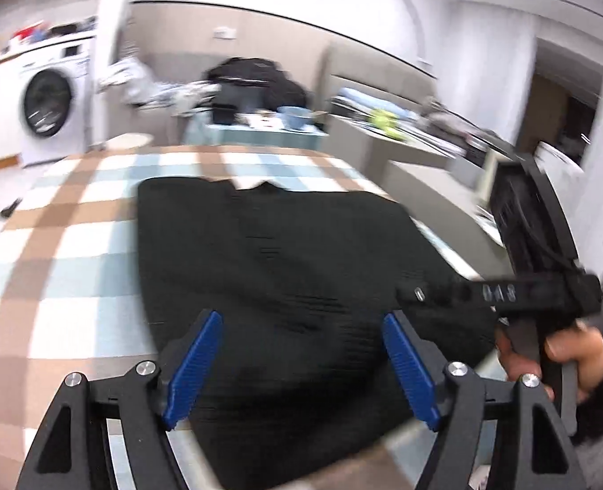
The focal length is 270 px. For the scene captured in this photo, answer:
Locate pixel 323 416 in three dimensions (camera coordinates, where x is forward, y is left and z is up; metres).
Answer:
(0.174, -0.016, -0.127)

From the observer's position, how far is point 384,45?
108.82 inches

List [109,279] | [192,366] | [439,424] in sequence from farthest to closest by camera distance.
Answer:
[109,279] → [192,366] → [439,424]

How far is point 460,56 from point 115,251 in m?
4.890

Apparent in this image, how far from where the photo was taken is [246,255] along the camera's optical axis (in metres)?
0.301

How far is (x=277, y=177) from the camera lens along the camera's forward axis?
572 mm

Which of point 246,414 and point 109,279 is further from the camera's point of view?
point 109,279

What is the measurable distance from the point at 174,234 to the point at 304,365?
210 millimetres

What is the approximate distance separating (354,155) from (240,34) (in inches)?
83.43

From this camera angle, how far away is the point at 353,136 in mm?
1143

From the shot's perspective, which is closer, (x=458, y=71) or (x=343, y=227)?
(x=343, y=227)

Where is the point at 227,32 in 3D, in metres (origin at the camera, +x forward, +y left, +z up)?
(1.963, 0.708, 2.036)

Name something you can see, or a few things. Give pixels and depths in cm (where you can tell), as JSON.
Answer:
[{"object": "checked cloth", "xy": [65, 237], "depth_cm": 27.8}, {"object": "washing machine", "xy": [50, 104]}]

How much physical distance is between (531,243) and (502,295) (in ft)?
0.113

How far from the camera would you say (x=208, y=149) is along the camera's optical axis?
2.109ft

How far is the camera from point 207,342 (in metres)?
0.098

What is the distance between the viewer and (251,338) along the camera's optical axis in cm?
21.1

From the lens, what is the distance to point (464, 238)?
53.4cm
